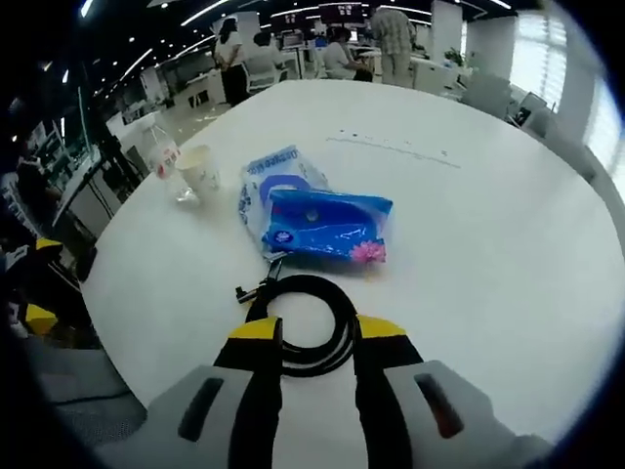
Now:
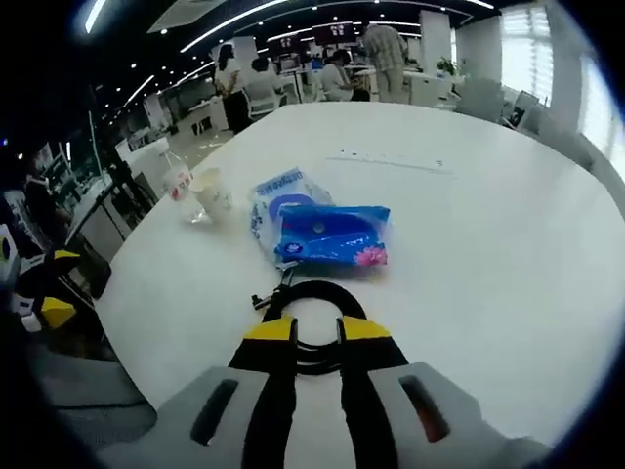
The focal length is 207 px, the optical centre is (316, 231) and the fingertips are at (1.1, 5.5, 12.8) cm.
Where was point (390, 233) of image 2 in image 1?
[391, 228]
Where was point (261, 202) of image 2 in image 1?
[251, 182]
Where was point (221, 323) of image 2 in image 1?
[206, 314]
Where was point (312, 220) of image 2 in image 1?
[304, 206]
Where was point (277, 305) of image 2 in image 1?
[263, 299]
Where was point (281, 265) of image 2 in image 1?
[269, 255]
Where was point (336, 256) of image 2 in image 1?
[330, 250]
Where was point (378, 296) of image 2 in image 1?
[373, 295]
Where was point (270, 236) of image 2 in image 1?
[258, 222]
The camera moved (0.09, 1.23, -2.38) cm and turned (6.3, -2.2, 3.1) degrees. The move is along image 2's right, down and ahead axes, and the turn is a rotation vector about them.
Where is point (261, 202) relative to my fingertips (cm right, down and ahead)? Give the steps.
Same point in image 1: (251, 182)
Lens distortion: small
Without the rotation = (251, 182) rotated by (-6.3, 2.2, -3.1) degrees = (259, 209)
Parallax in y = 209 − 202 = 7 px, too small to triangulate
Depth ≈ 35.0 cm
Right of the camera ≈ -9.6 cm
Down from the camera ≈ -5.0 cm
From the fingertips = (right, down, depth) − fingertips = (-9.6, -5.0, 35.0) − (1.1, 5.5, 12.8) = (-10.7, -10.5, 22.2) cm
Would closing now pinch that exact spot? no
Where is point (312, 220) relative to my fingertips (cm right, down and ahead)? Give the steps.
Same point in image 1: (304, 206)
Lens distortion: small
Without the rotation = (304, 206) rotated by (-6.3, 2.2, -3.1) degrees = (311, 229)
Parallax in y = 229 − 220 = 9 px, too small to triangulate
Depth ≈ 24.6 cm
Right of the camera = (x − centre x) × depth / focal length = (312 − 316) × 24.6 / 207 = -0.5 cm
Down from the camera = (y − centre y) × depth / focal length = (220 − 231) × 24.6 / 207 = -1.3 cm
From the fingertips = (right, down, depth) − fingertips = (-0.5, -1.3, 24.6) − (1.1, 5.5, 12.8) = (-1.6, -6.8, 11.8) cm
Would closing now pinch that exact spot? no
